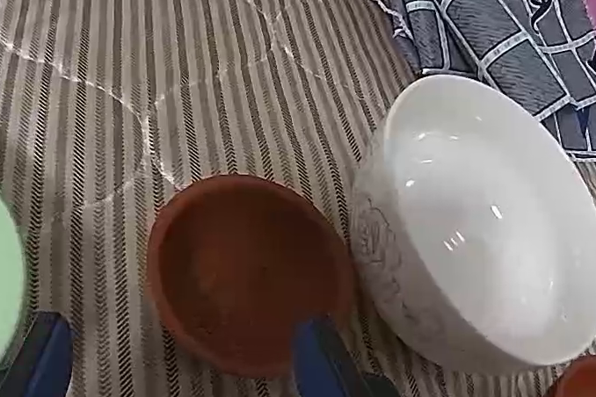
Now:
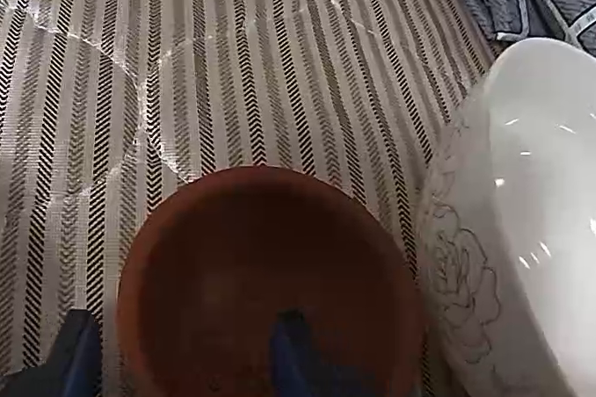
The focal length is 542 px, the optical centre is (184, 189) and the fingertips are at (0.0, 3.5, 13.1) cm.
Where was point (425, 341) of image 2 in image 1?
[358, 291]
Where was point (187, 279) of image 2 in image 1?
[187, 253]
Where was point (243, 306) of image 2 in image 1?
[226, 273]
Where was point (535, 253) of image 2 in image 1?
[447, 237]
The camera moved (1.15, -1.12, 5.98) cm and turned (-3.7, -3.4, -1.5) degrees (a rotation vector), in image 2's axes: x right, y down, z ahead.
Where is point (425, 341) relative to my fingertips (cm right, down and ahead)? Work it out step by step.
Match in image 1: (358, 291)
Lens distortion: too large to triangulate
Depth ≈ 14.7 cm
Right of the camera ≈ 7.3 cm
Down from the camera ≈ 4.6 cm
From the fingertips = (right, down, depth) − fingertips = (7.3, 4.6, 14.7) − (0.0, 3.5, 13.1) = (7.3, 1.1, 1.6) cm
Would closing now pinch that exact spot? no
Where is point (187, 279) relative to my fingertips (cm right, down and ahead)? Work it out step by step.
Match in image 1: (187, 253)
Lens distortion: small
Corrected for the turn = (187, 253) rotated by (3.7, 3.4, 1.5) degrees = (218, 218)
Shift in y = 218 − 279 = -61 px
Pixels from centre = 218 − 189 = 29 px
Depth = (focal length × move down − pixels from centre × move ahead) / shift = (542 × (-1.12) − 29 × 5.98) / (-61) = (-607.04 − 173.42) / (-61) = -780.46 / (-61) = 12.8 cm
Right of the camera = (x − centre x) × depth / focal length = (187 − 184) × 12.8 / 542 = 0.1 cm
Down from the camera = (y − centre y) × depth / focal length = (279 − 189) × 12.8 / 542 = 2.1 cm
From the fingertips = (right, down, depth) − fingertips = (0.1, 2.1, 12.8) − (0.0, 3.5, 13.1) = (0.1, -1.4, -0.3) cm
Would closing now pinch that exact spot? maybe
